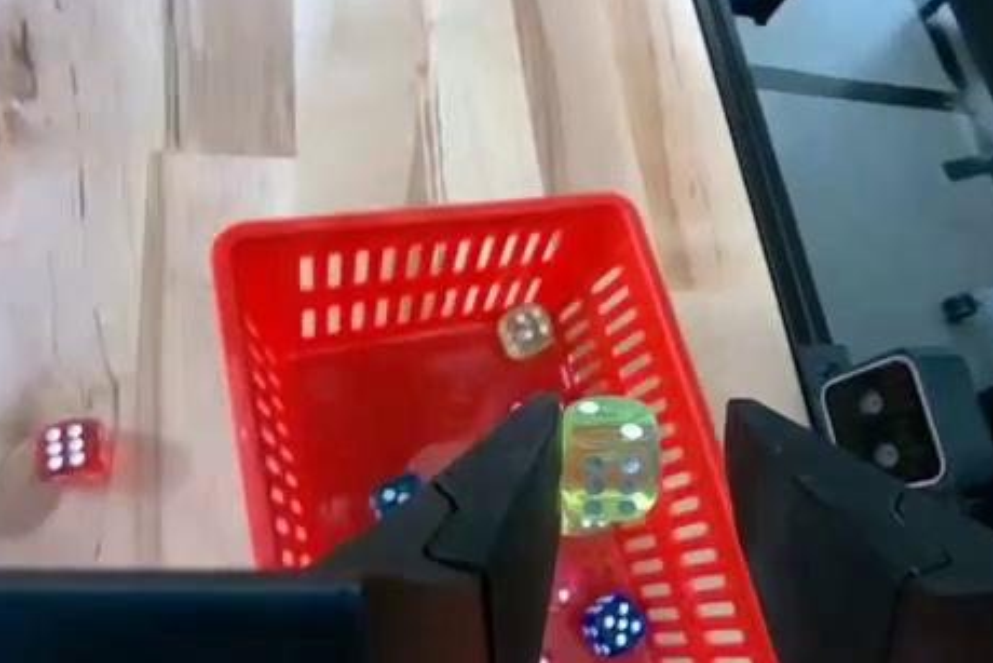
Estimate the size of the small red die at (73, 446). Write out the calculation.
Real span: about 1.5 cm
Edges: (73, 420), (73, 480)
Span in pixels = 480 - 420 = 60 px
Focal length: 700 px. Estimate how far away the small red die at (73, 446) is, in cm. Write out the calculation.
Depth = focal length * real span / span in pixels = 700 * 1.5 / 60 = 17.5 cm
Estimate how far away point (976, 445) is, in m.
0.224
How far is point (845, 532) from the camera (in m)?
0.068
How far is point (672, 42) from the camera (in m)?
0.329
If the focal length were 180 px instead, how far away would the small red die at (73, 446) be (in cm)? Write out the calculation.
Depth = focal length * real span / span in pixels = 180 * 1.5 / 60 = 4.5 cm
